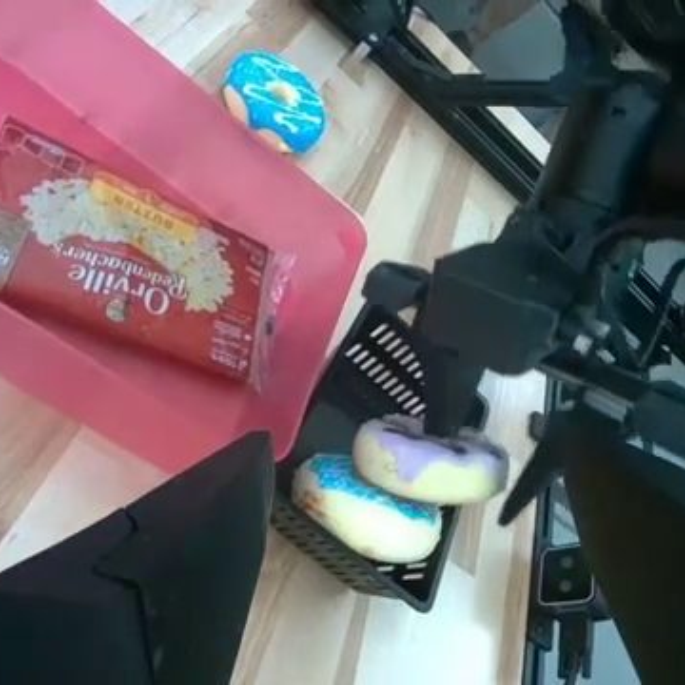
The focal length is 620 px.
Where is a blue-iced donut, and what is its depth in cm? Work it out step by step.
Position in the image: (273, 97)
Edges: (231, 64), (320, 135)
Size in the image = √((320 − 231)² + (135 − 64)²) = 114 px
True size ≈ 8.1 cm
Depth = focal length × true size ÷ size in the image = 620 × 8.1 ÷ 114 = 44.1 cm
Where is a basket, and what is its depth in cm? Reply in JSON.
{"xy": [370, 387], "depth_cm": 41.2}
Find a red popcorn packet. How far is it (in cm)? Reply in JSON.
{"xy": [69, 240], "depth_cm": 31.4}
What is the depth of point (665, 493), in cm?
7.8
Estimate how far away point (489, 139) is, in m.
0.69
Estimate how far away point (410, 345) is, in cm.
38.9
